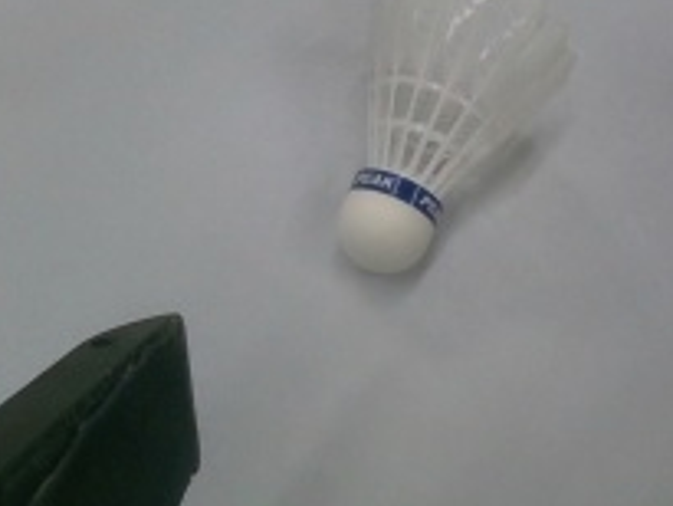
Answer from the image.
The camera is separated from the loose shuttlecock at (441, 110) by 18.9 cm.
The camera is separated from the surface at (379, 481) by 17.6 cm.
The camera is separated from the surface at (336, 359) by 19.0 cm.
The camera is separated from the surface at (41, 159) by 20.7 cm.
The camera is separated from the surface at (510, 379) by 19.4 cm.
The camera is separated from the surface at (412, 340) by 19.6 cm.
